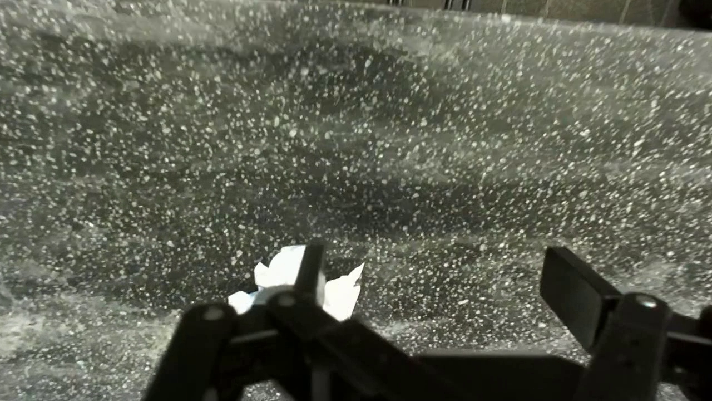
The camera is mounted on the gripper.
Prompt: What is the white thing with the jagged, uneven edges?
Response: It looks like a crumpled piece of paper.

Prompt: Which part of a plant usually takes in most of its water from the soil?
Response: The roots

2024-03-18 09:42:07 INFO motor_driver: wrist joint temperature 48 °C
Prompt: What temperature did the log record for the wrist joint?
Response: 48 °C

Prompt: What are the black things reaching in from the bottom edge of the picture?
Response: The gripper's jaws

Prompt: Quick one: depth of the paper located at (282, 269) (millimetres)? Answer in a sentence.
Response: From the viewpoint of this photo, the paper located at (282, 269) is 240mm away.

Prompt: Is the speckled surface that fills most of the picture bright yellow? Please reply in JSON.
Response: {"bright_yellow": false, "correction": "The speckled surface is dark grey with pale flecks."}

